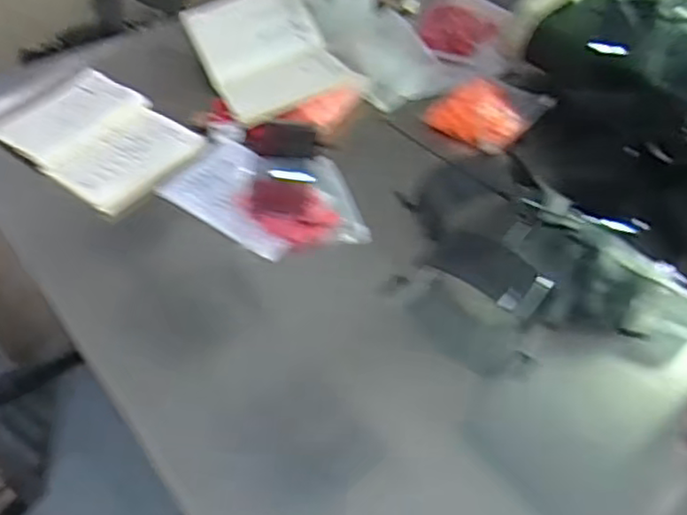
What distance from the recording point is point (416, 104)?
39.79 inches

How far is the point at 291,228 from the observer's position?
798 millimetres

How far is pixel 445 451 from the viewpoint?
136.5cm

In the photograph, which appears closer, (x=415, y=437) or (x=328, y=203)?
(x=328, y=203)

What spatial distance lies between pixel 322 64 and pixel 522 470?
761 mm

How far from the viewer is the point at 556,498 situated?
112.1 centimetres

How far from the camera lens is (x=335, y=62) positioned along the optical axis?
99.0 cm

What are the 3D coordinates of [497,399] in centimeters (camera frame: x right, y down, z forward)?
(28.2, 26.1, 125.6)

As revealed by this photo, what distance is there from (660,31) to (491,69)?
25.8 centimetres

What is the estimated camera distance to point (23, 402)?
1.572 m

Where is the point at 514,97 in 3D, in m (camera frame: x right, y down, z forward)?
(0.249, -0.233, 0.997)

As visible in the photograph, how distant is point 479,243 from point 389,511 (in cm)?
80.2

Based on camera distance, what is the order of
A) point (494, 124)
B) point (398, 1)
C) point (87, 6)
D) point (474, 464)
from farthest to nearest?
point (87, 6)
point (474, 464)
point (398, 1)
point (494, 124)

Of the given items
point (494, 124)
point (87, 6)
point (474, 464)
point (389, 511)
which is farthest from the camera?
point (87, 6)

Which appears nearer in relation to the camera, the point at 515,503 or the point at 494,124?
the point at 494,124

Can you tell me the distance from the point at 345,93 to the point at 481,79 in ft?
0.732

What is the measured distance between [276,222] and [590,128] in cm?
44.9

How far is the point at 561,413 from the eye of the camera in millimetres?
1106

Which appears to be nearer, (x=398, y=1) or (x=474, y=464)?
(x=398, y=1)

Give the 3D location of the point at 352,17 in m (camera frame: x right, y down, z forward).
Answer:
(0.014, -0.367, 1.046)

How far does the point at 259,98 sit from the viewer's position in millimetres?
938

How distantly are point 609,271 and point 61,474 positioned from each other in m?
1.113

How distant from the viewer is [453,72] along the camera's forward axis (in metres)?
1.063
